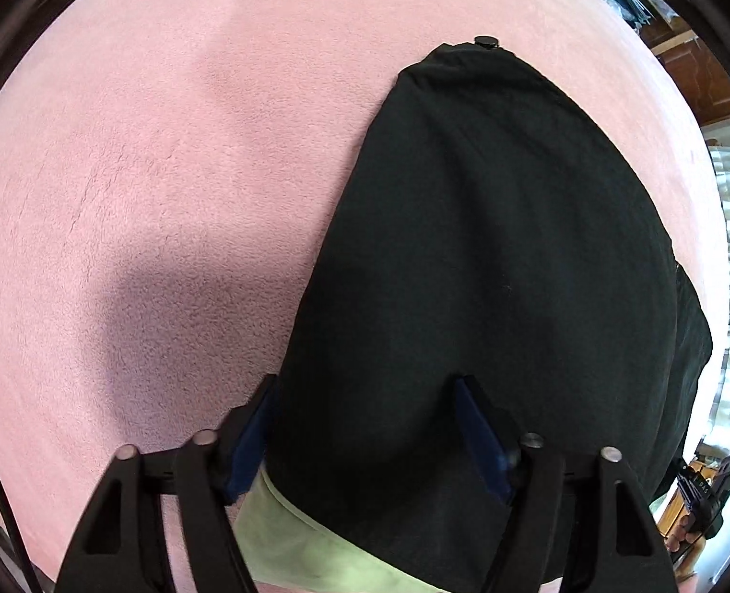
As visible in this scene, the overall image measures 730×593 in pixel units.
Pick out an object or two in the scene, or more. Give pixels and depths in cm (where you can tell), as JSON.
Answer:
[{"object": "pink bed cover", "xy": [151, 195], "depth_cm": 11.6}, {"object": "pale green cloth", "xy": [281, 531]}]

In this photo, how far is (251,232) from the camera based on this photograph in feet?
0.419

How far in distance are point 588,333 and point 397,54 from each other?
20.7 centimetres

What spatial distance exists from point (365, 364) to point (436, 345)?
0.099 feet

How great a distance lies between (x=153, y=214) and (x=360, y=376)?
0.415 ft

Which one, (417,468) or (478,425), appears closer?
(478,425)

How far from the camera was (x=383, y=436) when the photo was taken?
11.0cm

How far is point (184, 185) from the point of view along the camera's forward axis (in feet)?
0.394

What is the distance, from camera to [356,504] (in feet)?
0.338

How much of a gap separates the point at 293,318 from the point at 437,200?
0.083 meters

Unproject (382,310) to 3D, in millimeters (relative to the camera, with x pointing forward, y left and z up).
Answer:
(116, -7, -5)

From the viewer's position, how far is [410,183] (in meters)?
0.122

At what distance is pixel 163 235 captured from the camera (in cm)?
11.7

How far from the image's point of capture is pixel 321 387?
110mm

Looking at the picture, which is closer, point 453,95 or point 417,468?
point 417,468

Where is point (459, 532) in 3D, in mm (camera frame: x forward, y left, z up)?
(102, -45, -112)

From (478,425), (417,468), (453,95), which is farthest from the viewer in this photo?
(453,95)

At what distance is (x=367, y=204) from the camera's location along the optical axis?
119 millimetres
